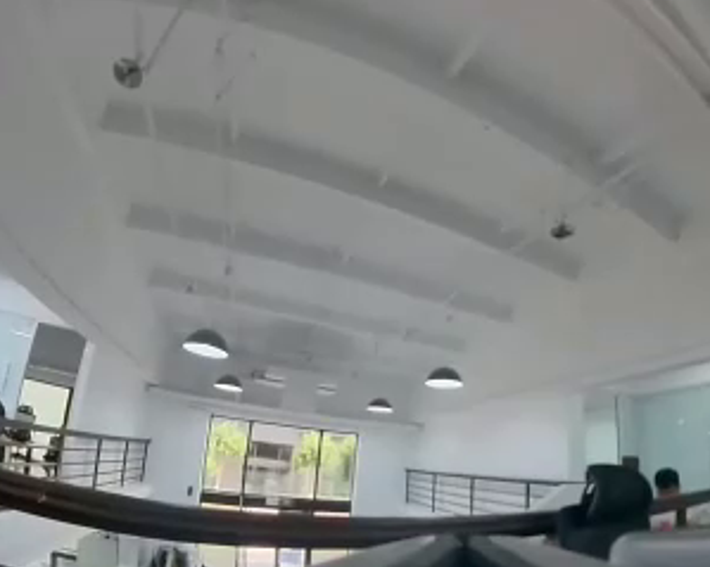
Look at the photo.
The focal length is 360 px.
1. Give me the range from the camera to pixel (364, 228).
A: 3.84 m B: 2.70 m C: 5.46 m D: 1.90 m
A
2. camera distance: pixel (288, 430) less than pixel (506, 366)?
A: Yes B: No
B
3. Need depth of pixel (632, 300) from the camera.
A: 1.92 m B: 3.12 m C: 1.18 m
B
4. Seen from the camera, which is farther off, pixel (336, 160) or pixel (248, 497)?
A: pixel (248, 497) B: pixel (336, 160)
A
